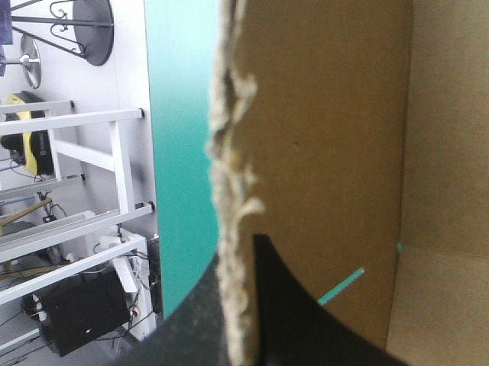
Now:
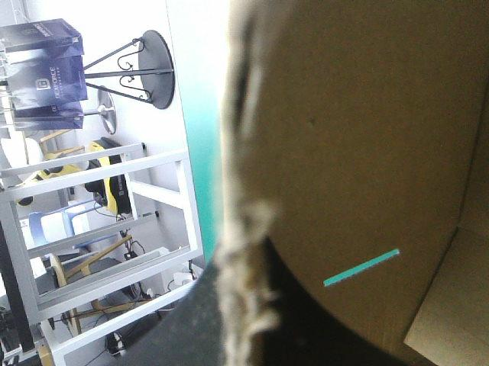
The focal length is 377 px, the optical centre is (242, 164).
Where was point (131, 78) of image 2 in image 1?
[64, 27]
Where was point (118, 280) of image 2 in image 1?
[39, 239]
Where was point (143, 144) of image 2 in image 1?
[71, 102]
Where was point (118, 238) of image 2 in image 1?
[35, 200]
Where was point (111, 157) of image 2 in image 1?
[32, 112]
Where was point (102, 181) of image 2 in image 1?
[21, 136]
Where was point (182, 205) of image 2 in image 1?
[113, 168]
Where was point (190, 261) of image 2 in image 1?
[119, 225]
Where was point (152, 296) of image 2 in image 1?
[73, 260]
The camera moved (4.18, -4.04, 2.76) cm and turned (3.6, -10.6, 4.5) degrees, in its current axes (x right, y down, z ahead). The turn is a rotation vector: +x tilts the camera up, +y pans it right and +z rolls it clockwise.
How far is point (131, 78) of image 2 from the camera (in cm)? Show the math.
Same point in image 1: (64, 27)
Lens distortion: small
Without the rotation = (64, 27) rotated by (-3.6, 10.6, -4.5) degrees = (137, 72)
Parallax in x = 137 − 131 = 6 px, too small to triangulate
Depth ≈ 259.3 cm
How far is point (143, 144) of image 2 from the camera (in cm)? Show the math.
Same point in image 1: (71, 102)
Lens distortion: small
Without the rotation = (71, 102) rotated by (-3.6, 10.6, -4.5) degrees = (147, 139)
Parallax in y = 139 − 144 = -5 px, too small to triangulate
Depth ≈ 289.8 cm
